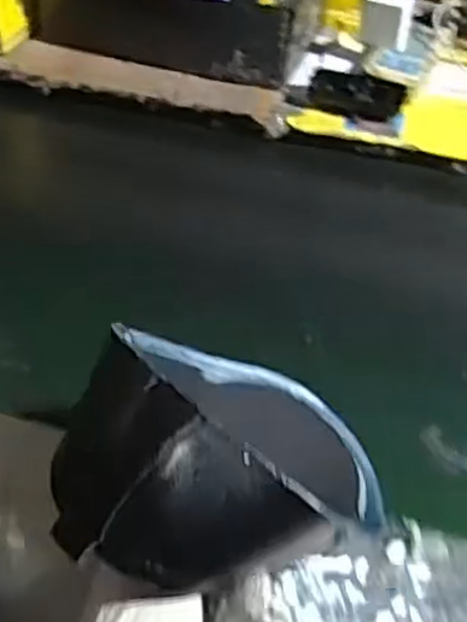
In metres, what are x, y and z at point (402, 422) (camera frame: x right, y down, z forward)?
(0.136, 0.090, 0.633)

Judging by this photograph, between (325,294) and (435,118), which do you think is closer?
(325,294)

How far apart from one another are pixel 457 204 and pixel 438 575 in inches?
16.98

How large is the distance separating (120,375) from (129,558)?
91mm

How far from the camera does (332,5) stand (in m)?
1.02

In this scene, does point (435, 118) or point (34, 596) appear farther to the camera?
point (435, 118)

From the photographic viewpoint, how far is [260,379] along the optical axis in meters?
0.58

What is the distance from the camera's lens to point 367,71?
90.5 centimetres

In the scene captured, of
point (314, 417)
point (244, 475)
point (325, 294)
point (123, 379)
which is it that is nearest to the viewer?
point (244, 475)

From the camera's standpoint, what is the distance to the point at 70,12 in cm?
93.1

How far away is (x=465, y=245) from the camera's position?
795 mm

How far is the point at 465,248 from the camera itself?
2.603 ft

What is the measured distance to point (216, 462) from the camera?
37.0cm

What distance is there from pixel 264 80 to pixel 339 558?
58.2 cm

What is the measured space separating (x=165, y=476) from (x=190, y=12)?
2.254 feet

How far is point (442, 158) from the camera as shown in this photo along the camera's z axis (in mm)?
847

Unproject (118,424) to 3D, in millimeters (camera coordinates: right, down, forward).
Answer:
(-57, 56, 395)

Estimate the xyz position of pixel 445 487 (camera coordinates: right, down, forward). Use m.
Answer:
(0.159, 0.132, 0.587)

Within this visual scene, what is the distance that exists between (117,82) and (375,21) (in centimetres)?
31.4

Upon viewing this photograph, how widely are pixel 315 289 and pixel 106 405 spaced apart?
0.40 metres

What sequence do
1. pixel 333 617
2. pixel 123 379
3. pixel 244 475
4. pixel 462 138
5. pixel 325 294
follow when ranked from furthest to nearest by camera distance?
pixel 462 138
pixel 325 294
pixel 333 617
pixel 123 379
pixel 244 475

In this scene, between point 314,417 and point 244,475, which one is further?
point 314,417

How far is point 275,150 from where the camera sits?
885 millimetres
